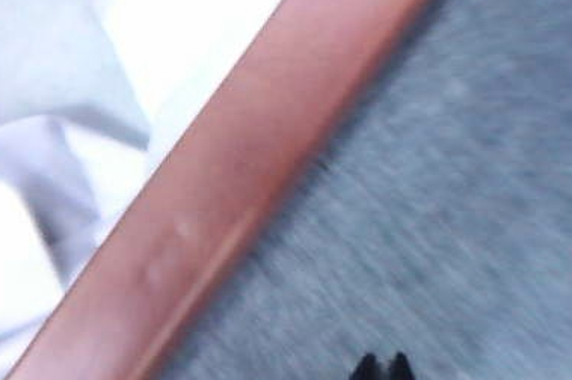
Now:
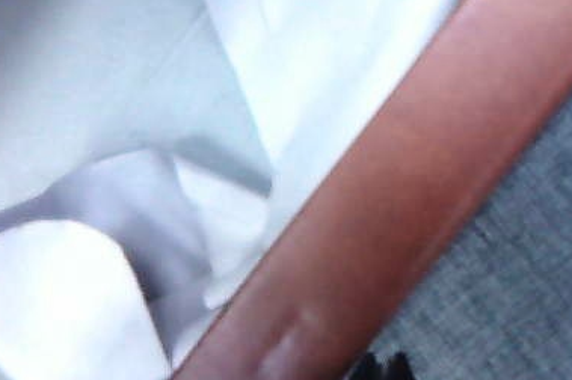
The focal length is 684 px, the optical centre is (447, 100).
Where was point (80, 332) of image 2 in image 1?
out of view
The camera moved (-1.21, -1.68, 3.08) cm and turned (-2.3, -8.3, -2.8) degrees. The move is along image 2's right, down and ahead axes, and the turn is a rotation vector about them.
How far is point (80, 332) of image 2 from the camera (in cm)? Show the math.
Match in image 1: out of view, so can't triangulate
Depth ≈ 11.1 cm
